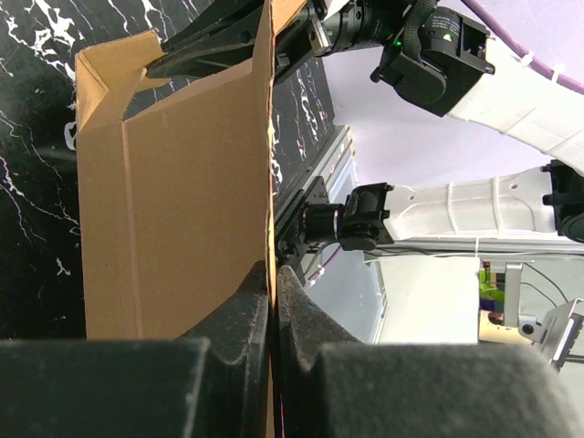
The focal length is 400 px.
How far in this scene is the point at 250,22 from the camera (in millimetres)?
266

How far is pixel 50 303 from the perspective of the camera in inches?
10.67

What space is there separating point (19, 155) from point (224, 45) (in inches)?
6.13

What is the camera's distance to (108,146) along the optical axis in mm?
204

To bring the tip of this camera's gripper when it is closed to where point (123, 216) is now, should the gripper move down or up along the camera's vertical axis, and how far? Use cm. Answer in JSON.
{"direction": "up", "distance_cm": 2.0}

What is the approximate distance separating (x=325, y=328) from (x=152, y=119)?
0.491 feet

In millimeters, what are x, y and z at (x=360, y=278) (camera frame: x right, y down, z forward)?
(161, 140, 933)

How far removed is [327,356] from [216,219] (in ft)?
0.467

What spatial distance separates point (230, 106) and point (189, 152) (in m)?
0.029

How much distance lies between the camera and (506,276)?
2.896 ft

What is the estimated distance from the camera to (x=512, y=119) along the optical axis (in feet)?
1.180

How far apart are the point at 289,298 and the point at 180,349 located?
71mm

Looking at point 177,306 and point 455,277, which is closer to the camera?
point 177,306

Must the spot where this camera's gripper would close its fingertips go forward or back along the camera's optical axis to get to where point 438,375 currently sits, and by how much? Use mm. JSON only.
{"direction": "back", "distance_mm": 117}

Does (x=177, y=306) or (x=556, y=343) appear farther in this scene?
(x=556, y=343)

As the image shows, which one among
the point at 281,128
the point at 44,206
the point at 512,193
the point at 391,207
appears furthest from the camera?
the point at 281,128

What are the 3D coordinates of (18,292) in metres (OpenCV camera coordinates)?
(-0.180, 0.048, 0.252)

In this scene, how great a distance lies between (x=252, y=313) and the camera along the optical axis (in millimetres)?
93

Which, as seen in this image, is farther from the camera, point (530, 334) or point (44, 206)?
point (530, 334)

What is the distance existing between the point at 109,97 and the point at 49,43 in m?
0.065

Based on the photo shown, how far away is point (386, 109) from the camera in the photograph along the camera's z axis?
0.783 meters

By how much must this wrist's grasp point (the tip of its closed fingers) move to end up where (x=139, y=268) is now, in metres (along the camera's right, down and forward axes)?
(-0.069, 0.006, 0.044)

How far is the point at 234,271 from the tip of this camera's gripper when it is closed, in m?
0.024

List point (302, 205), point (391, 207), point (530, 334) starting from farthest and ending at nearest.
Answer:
point (530, 334)
point (302, 205)
point (391, 207)

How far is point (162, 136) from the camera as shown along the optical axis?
0.188m

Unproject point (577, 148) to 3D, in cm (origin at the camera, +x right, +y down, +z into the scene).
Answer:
(26.0, -6.5, 36.5)

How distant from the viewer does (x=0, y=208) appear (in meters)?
0.242
